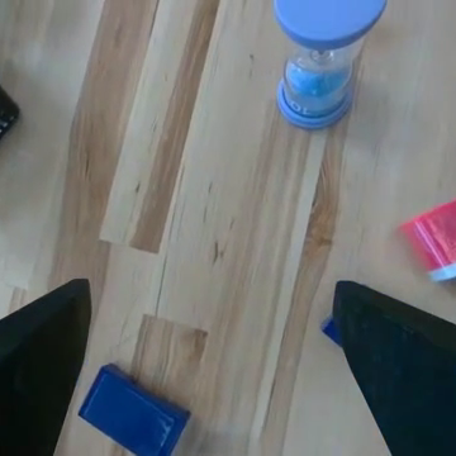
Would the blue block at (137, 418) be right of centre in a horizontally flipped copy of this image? Yes.
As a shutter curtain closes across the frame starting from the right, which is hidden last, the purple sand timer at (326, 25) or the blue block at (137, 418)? The blue block.
